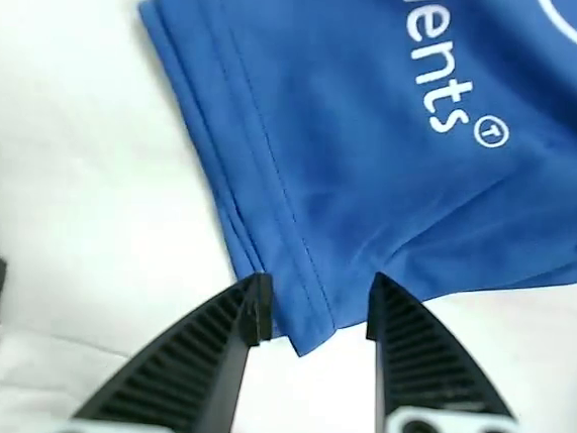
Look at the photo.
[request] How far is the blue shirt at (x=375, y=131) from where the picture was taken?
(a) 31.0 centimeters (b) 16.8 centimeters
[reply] (b)
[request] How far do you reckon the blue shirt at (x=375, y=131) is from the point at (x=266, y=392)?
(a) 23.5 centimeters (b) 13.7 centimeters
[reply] (b)
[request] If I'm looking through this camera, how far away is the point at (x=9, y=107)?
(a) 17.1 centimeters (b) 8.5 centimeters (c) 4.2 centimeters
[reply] (a)
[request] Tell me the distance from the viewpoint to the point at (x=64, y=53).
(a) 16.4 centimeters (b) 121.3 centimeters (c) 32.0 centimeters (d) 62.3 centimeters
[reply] (a)
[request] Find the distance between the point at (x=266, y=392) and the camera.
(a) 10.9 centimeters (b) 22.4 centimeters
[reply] (b)
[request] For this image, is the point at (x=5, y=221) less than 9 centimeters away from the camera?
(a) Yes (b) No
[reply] (b)
